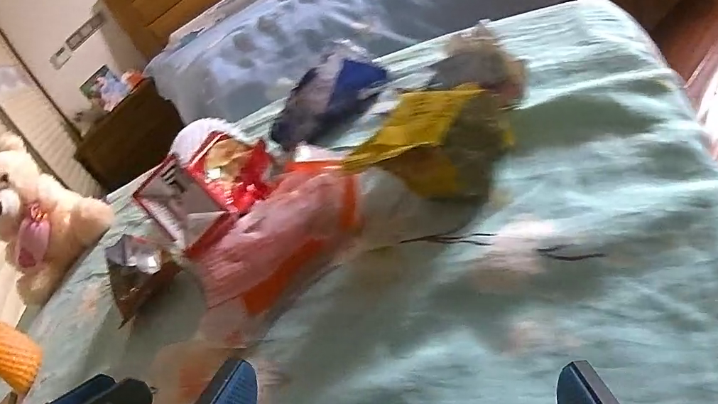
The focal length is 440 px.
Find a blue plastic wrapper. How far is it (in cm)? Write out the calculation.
Position in the image: (344, 82)
Endpoints: (280, 146), (368, 58)
Apparent size = sqrt((368 - 280)^2 + (146 - 58)^2) = 124 px
Actual size: about 9.3 cm
Distance from the camera = focal length * actual size / apparent size = 440 * 9.3 / 124 = 33.0 cm
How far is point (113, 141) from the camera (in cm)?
177.8
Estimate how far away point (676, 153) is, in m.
0.16
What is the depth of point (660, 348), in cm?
12.0
